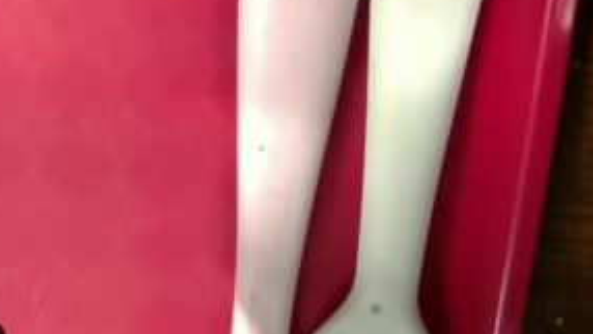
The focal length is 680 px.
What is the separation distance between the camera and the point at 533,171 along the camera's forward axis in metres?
0.124

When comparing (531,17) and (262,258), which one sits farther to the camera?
(262,258)

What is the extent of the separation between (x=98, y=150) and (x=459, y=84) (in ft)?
0.236

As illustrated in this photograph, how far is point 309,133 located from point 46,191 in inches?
2.28

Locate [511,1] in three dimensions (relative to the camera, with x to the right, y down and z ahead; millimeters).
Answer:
(37, -29, 115)

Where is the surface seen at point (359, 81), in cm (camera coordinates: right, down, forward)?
(1.2, -1.6, 12.5)

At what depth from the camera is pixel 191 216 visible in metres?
0.140

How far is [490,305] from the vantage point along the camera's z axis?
135 millimetres

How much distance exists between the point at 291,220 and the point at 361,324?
0.026 metres

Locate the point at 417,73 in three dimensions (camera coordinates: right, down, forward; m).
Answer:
(0.021, -0.016, 0.118)

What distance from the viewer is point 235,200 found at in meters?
0.138

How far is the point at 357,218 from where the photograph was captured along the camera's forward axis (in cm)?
13.5

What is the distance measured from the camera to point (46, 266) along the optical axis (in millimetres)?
146

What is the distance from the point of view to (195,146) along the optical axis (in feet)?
0.440

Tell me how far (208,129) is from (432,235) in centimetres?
4.8

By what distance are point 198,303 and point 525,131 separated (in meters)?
0.076

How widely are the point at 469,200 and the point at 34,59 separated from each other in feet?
0.291

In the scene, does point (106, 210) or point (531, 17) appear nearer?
point (531, 17)

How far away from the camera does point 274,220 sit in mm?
132

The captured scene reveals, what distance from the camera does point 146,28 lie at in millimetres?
126
